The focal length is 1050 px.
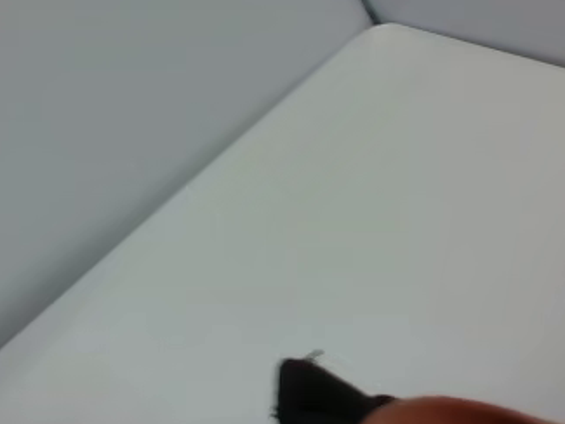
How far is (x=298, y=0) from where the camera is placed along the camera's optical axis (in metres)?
0.783

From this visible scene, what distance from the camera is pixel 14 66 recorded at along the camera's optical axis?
27.39 inches

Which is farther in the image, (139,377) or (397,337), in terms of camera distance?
(139,377)

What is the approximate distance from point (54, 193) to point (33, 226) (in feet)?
0.093

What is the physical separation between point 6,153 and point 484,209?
33.0 cm

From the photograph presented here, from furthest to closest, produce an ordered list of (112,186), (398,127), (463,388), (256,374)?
1. (112,186)
2. (398,127)
3. (256,374)
4. (463,388)

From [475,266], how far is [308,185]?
15.7cm

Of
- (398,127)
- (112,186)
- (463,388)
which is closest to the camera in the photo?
(463,388)

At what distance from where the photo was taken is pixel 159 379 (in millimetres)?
608

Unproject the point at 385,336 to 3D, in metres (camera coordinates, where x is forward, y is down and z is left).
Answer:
(0.544, 0.063, -0.052)

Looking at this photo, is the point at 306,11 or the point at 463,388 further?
the point at 306,11

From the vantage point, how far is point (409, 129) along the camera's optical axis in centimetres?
66.7

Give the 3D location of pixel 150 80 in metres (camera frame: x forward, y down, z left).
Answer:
(0.748, -0.094, 0.095)

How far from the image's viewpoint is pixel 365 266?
59.1 cm

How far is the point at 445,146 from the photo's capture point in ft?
2.082

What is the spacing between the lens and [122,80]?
738 millimetres

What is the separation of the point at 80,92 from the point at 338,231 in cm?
22.1

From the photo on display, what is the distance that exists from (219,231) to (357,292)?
141mm

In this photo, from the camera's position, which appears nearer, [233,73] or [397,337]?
[397,337]

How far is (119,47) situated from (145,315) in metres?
0.195

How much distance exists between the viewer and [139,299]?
0.677 metres

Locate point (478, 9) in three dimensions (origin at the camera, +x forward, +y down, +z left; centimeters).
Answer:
(67.5, -12.8, -12.3)

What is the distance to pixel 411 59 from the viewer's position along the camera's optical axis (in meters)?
0.728
